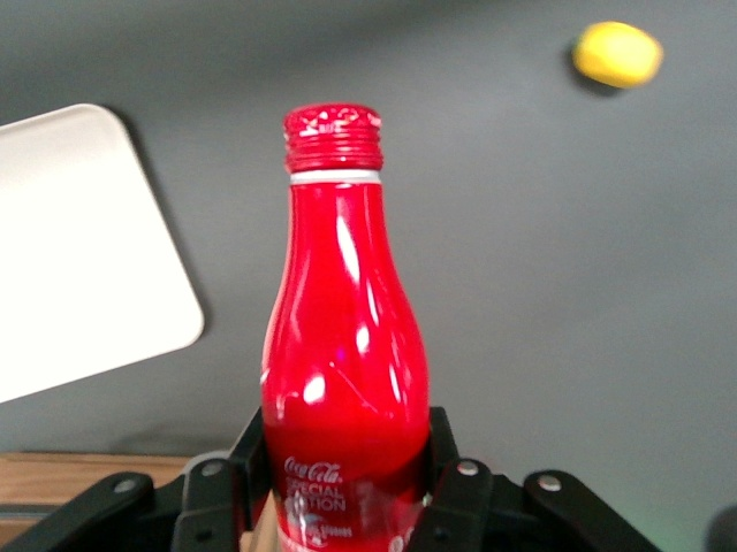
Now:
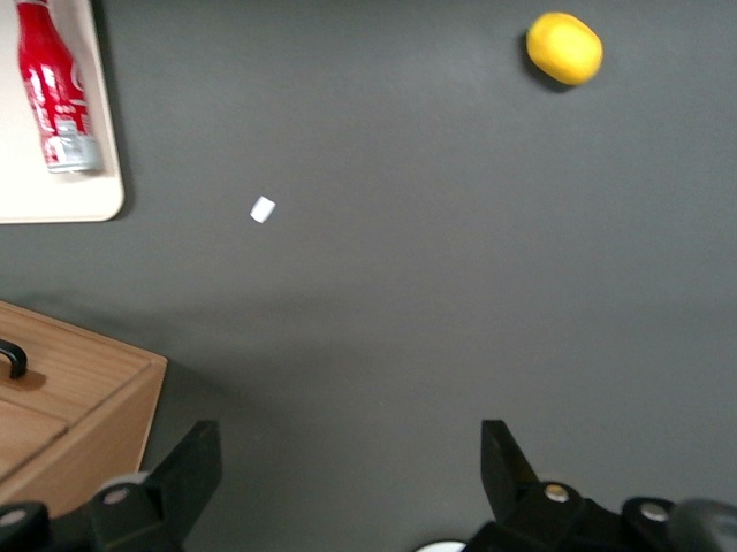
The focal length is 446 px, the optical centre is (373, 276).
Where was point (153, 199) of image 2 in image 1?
[231, 309]
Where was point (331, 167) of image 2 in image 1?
[405, 227]
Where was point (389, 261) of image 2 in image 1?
[483, 302]
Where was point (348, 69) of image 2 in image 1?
[401, 127]
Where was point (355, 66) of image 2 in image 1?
[407, 122]
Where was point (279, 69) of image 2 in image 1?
hidden
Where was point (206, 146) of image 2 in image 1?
[274, 241]
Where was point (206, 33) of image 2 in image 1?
[248, 129]
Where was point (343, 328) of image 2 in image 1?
[452, 379]
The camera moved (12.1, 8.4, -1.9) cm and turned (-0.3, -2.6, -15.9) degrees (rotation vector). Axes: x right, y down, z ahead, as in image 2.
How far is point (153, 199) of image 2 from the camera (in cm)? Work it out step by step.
Same point in image 1: (231, 309)
Lens distortion: small
Corrected for the turn = (231, 309) rotated by (0.3, 2.6, 15.9) degrees = (250, 269)
Disparity in x = 250 - 153 = 97 px
Pixels from centre = 250 - 373 = -123 px
Depth = (focal length · move right - pixels from centre · move ahead) / disparity = (446 · 12.1 - (-123) · (-1.9)) / 97 = (5396.6 - 233.7) / 97 = 5162.9 / 97 = 53.2 cm
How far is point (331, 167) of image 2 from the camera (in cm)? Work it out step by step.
Same point in image 1: (405, 227)
Lens distortion: small
Corrected for the turn = (405, 227) rotated by (0.3, 2.6, 15.9) degrees = (438, 238)
Disparity in x = 438 - 331 = 107 px
Pixels from centre = 438 - 373 = 65 px
Depth = (focal length · move right - pixels from centre · move ahead) / disparity = (446 · 12.1 - 65 · (-1.9)) / 107 = (5396.6 - (-123.5)) / 107 = 5520.1 / 107 = 51.6 cm
